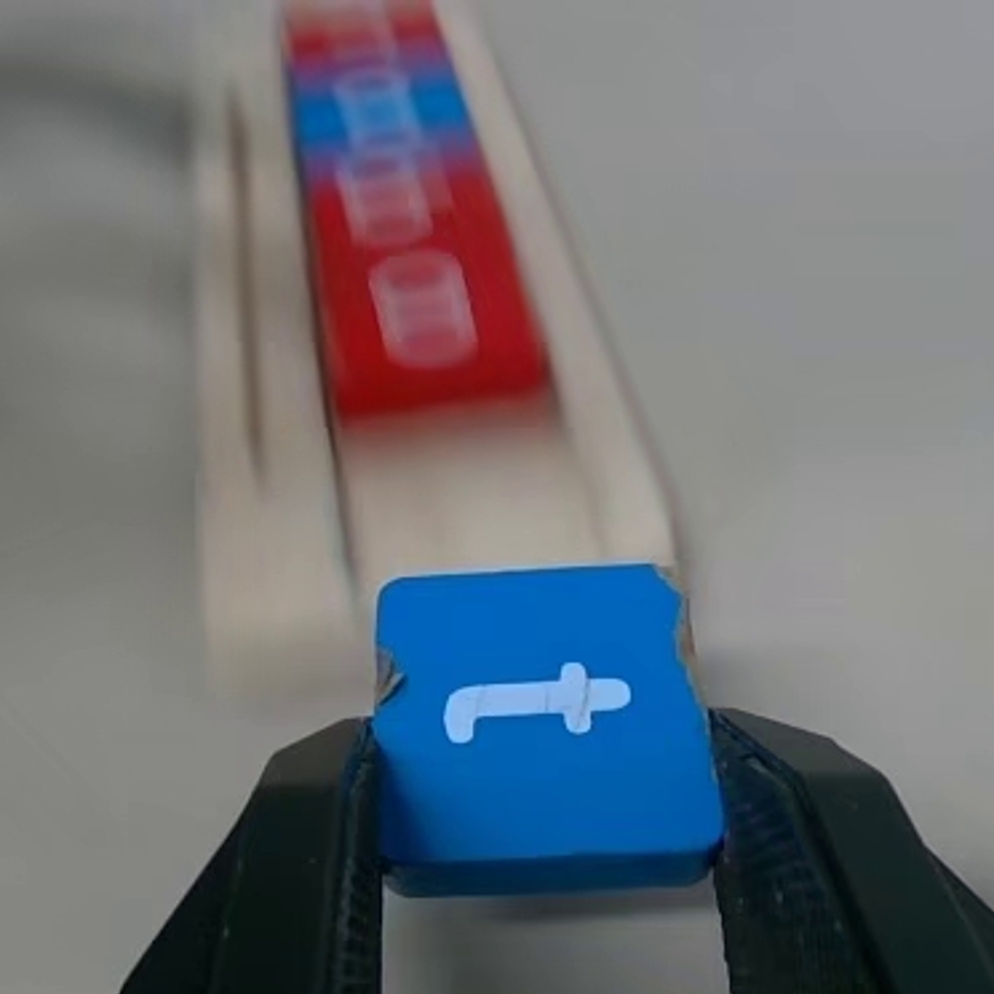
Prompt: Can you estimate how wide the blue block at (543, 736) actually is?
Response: 3.0 cm

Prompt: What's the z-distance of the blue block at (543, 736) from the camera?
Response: 9.4 cm

